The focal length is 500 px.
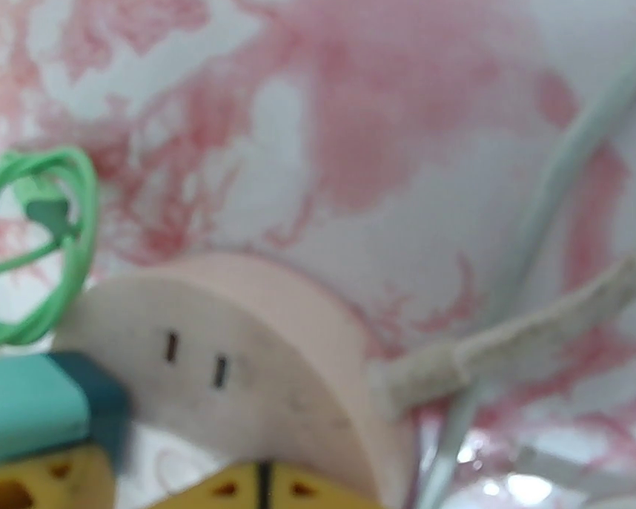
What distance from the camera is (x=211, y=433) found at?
0.097m

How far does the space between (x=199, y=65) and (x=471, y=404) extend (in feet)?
0.343

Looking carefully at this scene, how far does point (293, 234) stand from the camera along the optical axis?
0.115 m

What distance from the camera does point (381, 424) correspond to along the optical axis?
93 millimetres

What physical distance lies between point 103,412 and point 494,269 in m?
0.086

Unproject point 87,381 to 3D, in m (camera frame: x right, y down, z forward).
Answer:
(-0.049, 0.028, 0.095)

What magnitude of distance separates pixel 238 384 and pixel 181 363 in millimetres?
14

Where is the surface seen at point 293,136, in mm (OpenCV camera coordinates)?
(-5, -27, 110)

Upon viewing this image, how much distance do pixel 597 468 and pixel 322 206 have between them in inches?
3.57

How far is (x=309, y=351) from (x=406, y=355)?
2.9 cm

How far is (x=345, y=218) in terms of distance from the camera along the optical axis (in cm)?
10.9

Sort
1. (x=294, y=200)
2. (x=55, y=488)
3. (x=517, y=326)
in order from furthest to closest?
(x=294, y=200) → (x=517, y=326) → (x=55, y=488)

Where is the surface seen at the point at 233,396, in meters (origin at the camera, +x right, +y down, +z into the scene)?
(-0.016, 0.028, 0.094)

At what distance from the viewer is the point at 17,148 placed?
162 millimetres

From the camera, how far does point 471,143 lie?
0.306 ft

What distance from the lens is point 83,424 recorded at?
0.288ft

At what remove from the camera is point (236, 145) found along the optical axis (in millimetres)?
117

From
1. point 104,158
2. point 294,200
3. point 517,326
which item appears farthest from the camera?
point 104,158

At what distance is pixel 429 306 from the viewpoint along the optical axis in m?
0.104

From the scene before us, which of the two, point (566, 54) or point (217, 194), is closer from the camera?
point (566, 54)

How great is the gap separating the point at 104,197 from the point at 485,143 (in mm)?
110

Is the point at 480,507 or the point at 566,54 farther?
the point at 480,507

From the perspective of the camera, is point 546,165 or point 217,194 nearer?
point 546,165
